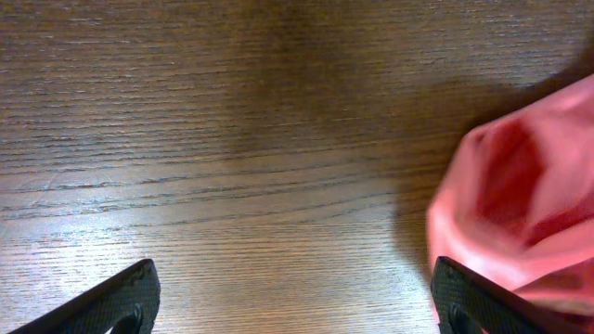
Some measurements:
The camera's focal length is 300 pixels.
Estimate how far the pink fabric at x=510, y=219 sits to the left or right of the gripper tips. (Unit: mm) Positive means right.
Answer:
95
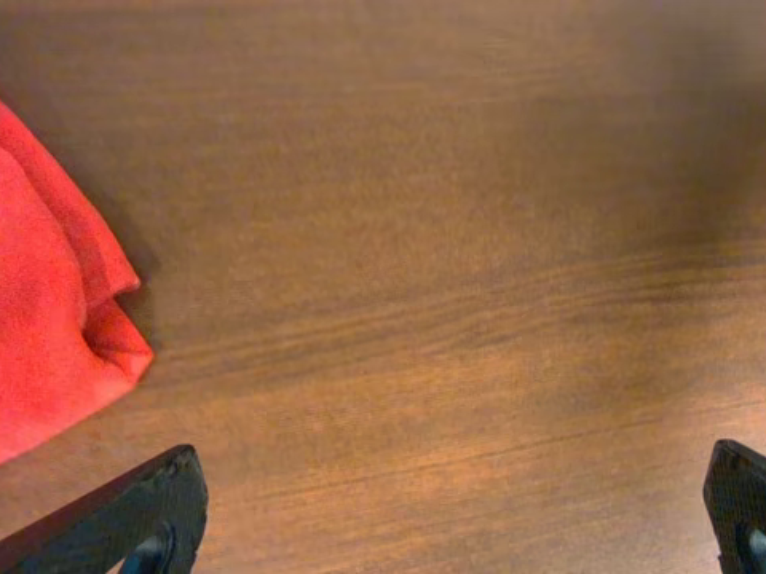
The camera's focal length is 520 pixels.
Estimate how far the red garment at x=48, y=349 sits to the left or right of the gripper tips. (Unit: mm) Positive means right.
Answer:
-203
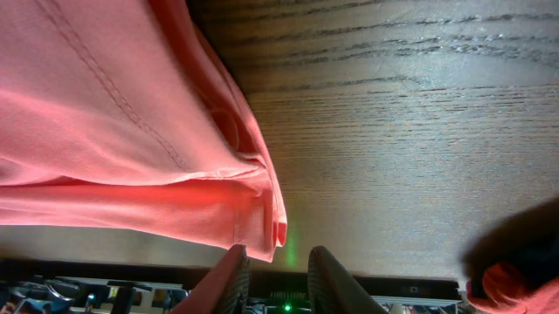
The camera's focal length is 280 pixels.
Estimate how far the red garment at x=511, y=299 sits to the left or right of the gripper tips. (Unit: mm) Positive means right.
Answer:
154
